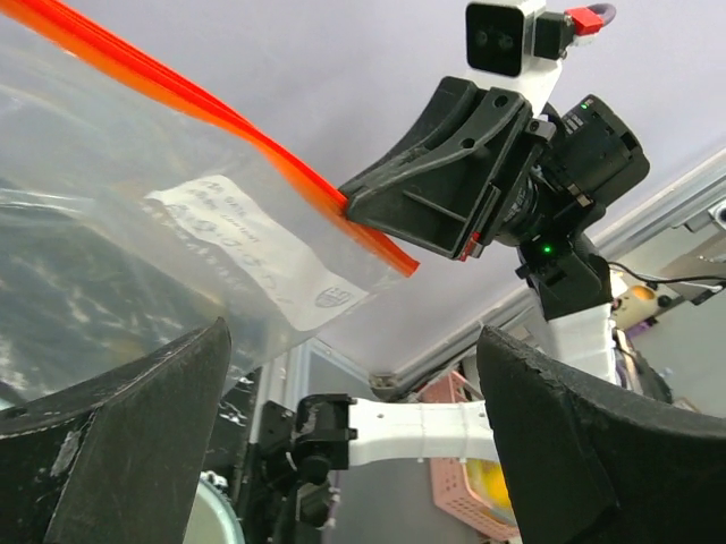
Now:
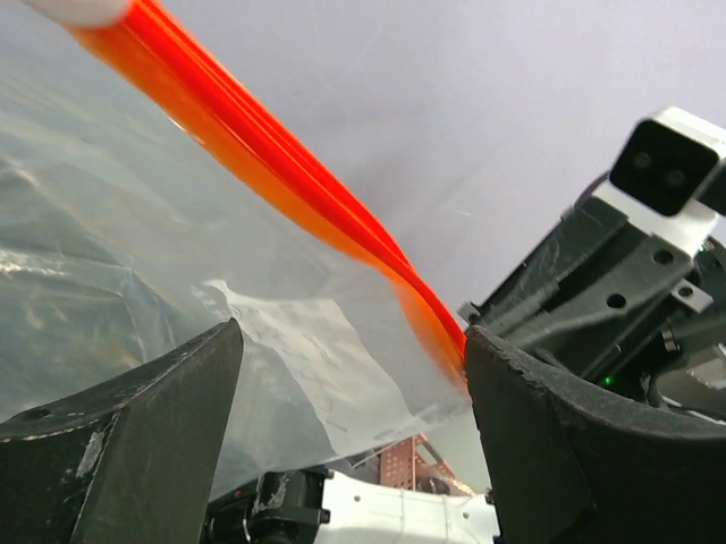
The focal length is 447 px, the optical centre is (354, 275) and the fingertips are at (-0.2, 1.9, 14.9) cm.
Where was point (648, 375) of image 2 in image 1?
[570, 231]
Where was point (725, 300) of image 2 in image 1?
[611, 145]
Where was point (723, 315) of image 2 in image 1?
[614, 159]
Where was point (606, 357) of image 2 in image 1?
[485, 196]
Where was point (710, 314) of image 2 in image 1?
[600, 159]
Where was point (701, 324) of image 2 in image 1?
[601, 172]
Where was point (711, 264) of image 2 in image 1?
[592, 117]
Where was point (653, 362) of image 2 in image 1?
[573, 219]
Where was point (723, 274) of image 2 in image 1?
[602, 123]
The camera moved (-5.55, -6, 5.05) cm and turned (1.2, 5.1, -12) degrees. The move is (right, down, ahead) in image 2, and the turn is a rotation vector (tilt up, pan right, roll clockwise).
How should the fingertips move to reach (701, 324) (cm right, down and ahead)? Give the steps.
Same point in image 1: (601, 172)
Lens distortion: small
Corrected for the turn = (601, 172) rotated by (-1.2, -5.1, 12) degrees = (565, 233)
Parallax in x = 565 - 701 = -136 px
Pixels from centre = 565 - 354 = 211 px
Depth = (focal length * move right - pixels from centre * move ahead) / parallax = (447 * (-5.55) - 211 * 5.05) / (-136) = (-2480.85 - 1065.55) / (-136) = -3546.4 / (-136) = 26.1 cm
Right of the camera ≈ 20.6 cm
Down from the camera ≈ 2.9 cm
From the fingertips = (right, down, depth) - fingertips = (20.6, 2.9, 26.1) - (-0.2, 1.9, 14.9) = (20.8, 1.0, 11.2) cm
Between the fingers? no
